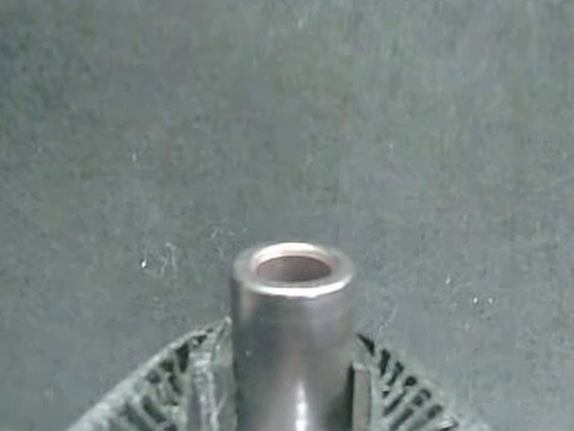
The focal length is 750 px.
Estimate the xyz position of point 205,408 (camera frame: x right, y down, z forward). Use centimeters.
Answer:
(-1.2, 2.9, 11.2)

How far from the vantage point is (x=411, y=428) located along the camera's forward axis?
101mm

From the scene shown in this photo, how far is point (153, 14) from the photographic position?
23.1cm

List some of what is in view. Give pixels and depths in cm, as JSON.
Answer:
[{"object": "dark sleeve", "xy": [295, 373], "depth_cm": 11.2}]

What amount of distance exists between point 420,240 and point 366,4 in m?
0.08

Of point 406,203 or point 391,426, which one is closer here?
point 391,426

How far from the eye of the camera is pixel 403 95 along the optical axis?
24.0 centimetres

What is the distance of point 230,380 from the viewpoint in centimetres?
12.0

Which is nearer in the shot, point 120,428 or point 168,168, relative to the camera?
point 120,428

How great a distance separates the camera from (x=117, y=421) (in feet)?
0.33

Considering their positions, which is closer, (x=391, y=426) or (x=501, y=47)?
(x=391, y=426)

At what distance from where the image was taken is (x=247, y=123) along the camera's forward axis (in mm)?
233

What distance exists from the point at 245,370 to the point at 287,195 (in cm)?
12.2

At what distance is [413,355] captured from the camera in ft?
0.78

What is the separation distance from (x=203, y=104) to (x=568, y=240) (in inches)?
4.94

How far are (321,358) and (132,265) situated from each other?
0.13m

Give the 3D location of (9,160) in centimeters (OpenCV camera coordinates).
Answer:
(-8.1, -1.6, 22.4)

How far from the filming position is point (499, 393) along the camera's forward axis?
0.787ft
